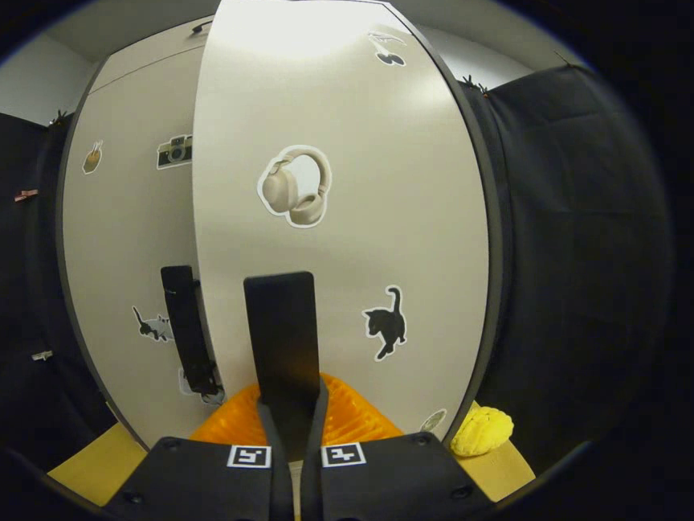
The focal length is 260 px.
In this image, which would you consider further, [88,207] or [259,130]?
[88,207]

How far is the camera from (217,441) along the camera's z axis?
0.237 ft

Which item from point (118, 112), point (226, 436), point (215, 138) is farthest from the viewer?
point (118, 112)

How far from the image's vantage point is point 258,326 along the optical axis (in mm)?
109

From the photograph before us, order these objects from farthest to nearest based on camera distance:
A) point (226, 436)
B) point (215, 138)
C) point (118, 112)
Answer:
point (118, 112)
point (215, 138)
point (226, 436)

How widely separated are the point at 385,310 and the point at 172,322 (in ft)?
0.598

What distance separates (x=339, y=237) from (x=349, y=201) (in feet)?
0.094

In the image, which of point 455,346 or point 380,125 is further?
point 455,346

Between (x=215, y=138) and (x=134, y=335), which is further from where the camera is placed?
(x=134, y=335)

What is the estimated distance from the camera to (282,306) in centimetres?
11.4

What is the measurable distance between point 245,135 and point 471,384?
0.351m

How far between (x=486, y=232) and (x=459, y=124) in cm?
12.6

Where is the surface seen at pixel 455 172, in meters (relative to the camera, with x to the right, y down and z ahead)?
(0.102, -0.088, 0.209)

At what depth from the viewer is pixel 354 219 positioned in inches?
6.67

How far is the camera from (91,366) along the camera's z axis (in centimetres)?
17.6

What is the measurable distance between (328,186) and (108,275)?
25.7cm

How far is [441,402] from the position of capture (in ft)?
0.780

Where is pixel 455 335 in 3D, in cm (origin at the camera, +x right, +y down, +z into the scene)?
(11.0, 8.1, 22.8)

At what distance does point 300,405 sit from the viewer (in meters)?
0.113

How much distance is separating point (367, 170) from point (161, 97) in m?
0.271

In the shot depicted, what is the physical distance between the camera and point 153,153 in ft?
0.616

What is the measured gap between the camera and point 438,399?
23.4 centimetres

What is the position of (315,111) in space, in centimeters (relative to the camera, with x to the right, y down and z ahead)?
(-1.6, -11.7, 15.0)
